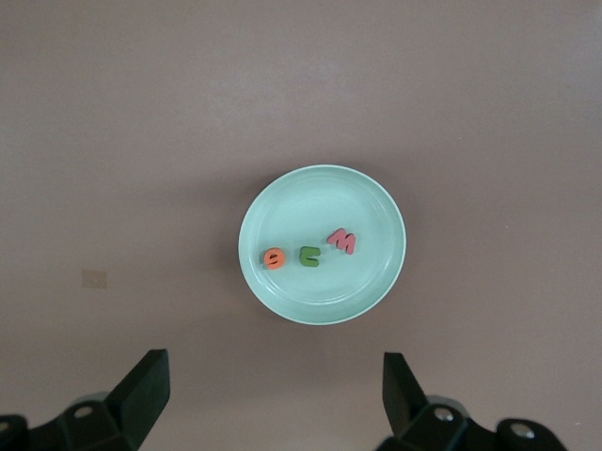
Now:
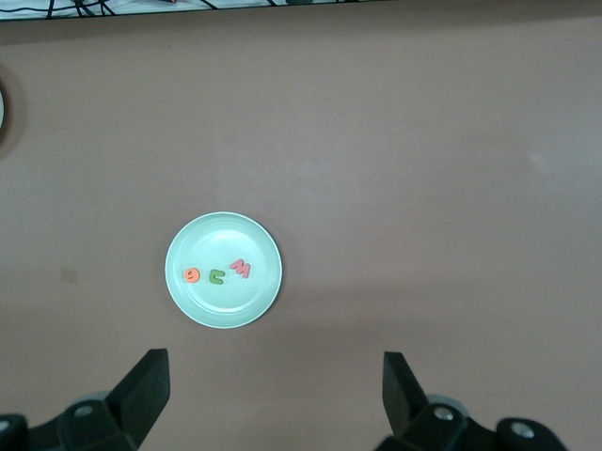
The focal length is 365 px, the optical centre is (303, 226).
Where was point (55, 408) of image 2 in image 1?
hidden
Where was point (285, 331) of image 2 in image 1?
[405, 313]
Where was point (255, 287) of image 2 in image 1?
[366, 265]
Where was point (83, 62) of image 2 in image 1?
out of view
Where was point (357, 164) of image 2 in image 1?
[505, 71]
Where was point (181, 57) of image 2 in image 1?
out of view
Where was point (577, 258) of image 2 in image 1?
out of view
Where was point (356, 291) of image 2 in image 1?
[497, 253]
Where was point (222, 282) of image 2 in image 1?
[318, 263]
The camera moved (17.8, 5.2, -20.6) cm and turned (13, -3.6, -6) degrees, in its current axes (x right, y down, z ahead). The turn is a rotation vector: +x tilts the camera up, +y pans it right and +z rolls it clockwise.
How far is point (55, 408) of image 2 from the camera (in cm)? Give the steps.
Match in image 1: hidden, so can't triangulate
Depth by eye ≈ 65.4 cm
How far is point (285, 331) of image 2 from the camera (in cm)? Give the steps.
Match in image 1: (405, 313)
Lens distortion: small
Without the rotation = (405, 313) rotated by (-13, 3.6, 6) degrees = (425, 423)
Parallax in x = 425 − 285 = 140 px
Pixels from centre = 425 − 303 = 122 px
Depth = (focal length × move right − pixels from centre × move ahead) / parallax = (365 × 17.8 − 122 × (-20.6)) / 140 = (6497 − (-2513.2)) / 140 = 9010.2 / 140 = 64.4 cm
